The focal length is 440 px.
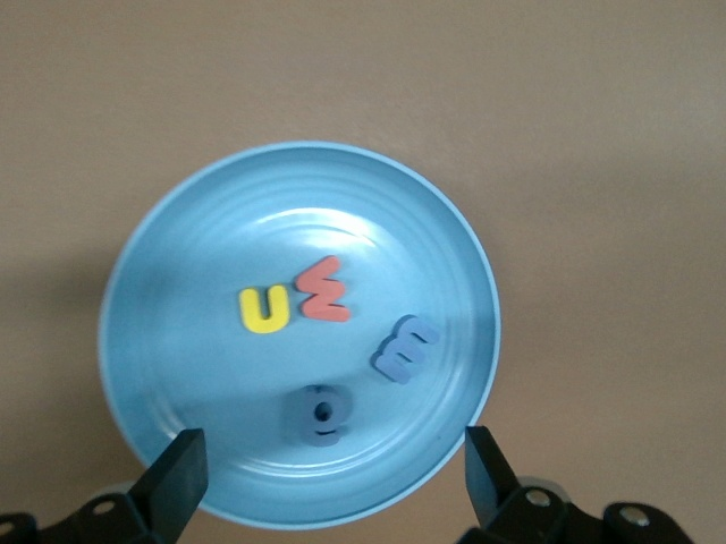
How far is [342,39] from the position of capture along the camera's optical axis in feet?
0.747

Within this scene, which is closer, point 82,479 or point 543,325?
point 82,479

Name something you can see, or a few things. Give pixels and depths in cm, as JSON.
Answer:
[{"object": "dark blue round letter", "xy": [320, 414], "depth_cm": 24.2}]

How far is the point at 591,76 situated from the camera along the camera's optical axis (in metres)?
0.258

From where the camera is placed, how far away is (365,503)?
0.236 m

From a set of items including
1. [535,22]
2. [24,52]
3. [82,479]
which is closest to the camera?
[24,52]

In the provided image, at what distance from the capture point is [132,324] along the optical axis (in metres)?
0.207

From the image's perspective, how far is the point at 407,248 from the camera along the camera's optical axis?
240 millimetres

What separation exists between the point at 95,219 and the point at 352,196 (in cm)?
12.7

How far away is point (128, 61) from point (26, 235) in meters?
0.097

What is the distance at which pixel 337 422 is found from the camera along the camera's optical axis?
0.240 meters

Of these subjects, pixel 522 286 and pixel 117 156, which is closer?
pixel 117 156

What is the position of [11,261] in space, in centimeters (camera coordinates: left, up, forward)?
(16.9, 0.6, 20.8)

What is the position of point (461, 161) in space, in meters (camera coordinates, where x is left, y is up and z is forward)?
(-0.054, 0.064, 0.248)

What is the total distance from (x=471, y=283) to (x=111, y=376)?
0.183 metres

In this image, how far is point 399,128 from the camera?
0.239 metres

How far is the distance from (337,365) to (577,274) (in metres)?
0.158

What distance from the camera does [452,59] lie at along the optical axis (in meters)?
0.240
